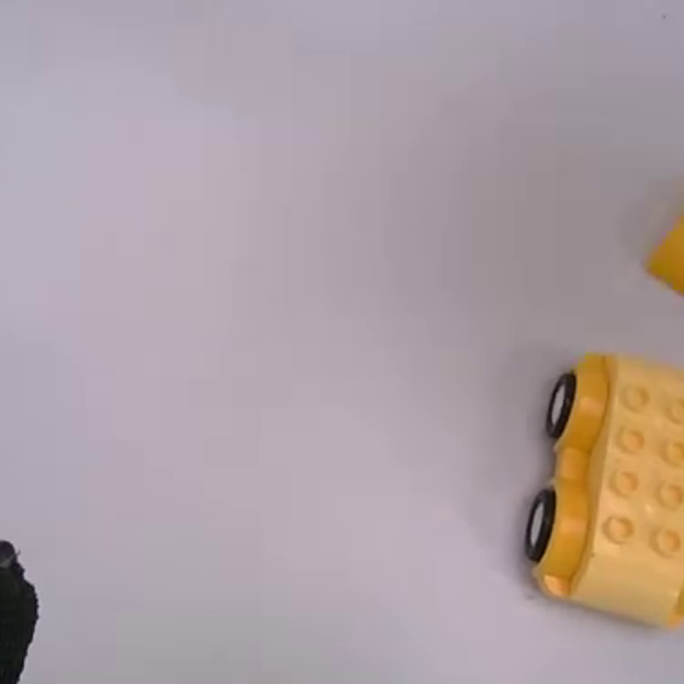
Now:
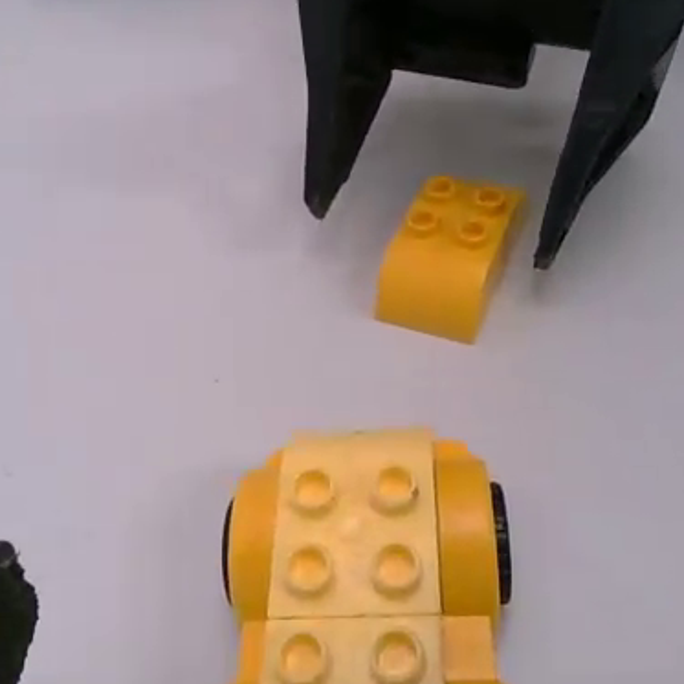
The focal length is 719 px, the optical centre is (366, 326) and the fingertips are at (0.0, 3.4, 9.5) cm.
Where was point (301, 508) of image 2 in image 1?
[630, 407]
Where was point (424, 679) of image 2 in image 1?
[683, 505]
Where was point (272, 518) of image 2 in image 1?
[605, 402]
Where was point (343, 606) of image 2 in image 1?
[647, 462]
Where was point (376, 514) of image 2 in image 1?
[670, 421]
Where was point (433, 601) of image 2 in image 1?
out of view
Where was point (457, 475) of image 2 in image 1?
out of view
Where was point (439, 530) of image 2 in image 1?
out of view
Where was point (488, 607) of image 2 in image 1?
out of view
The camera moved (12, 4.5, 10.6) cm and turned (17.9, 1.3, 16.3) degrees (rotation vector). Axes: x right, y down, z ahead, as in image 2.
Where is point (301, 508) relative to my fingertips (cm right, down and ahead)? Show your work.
Match in image 1: (630, 407)
Lens distortion: small
With the camera's turn undone = (630, 407) rotated by (-17.9, -1.3, -16.3) degrees = (676, 562)
Shift in x = 676 - 301 = 375 px
Pixels from centre = 676 - 366 = 310 px
Depth = (focal length * move right - pixels from centre * move ahead) / shift = (719 * 12 - 310 * 10.6) / 375 = (8628 - 3286) / 375 = 5342 / 375 = 14.2 cm
Right of the camera = (x - centre x) * depth / focal length = (301 - 366) * 14.2 / 719 = -1.3 cm
Down from the camera = (y - centre y) * depth / focal length = (508 - 326) * 14.2 / 719 = 3.6 cm
From the fingertips = (right, down, depth) - fingertips = (-1.3, 3.6, 14.2) - (0.0, 3.4, 9.5) = (-1.3, 0.2, 4.7) cm
Is that point where the fingertips would close? no
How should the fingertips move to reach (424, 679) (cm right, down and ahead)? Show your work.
Match in image 1: (683, 505)
Lens distortion: small
With the camera's turn undone = (683, 505) rotated by (-17.9, -1.3, -16.3) degrees = (774, 654)
Shift in x = 774 - 424 = 350 px
Pixels from centre = 774 - 366 = 408 px
Depth = (focal length * move right - pixels from centre * move ahead) / shift = (719 * 12 - 408 * 10.6) / 350 = (8628 - 4324.8) / 350 = 4303.2 / 350 = 12.3 cm
Right of the camera = (x - centre x) * depth / focal length = (424 - 366) * 12.3 / 719 = 1.0 cm
Down from the camera = (y - centre y) * depth / focal length = (679 - 326) * 12.3 / 719 = 6.0 cm
From the fingertips = (right, down, depth) - fingertips = (1.0, 6.0, 12.3) - (0.0, 3.4, 9.5) = (1.0, 2.6, 2.8) cm
Is that point where the fingertips would close? no
